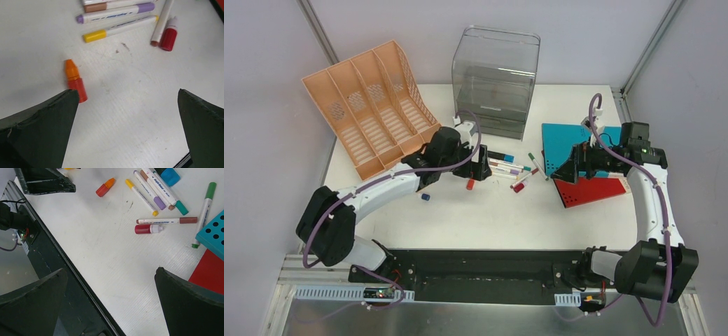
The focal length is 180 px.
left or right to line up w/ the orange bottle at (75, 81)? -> left
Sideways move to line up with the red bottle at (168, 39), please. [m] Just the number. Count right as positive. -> 0.065
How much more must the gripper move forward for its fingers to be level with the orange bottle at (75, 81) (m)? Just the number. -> 0.056
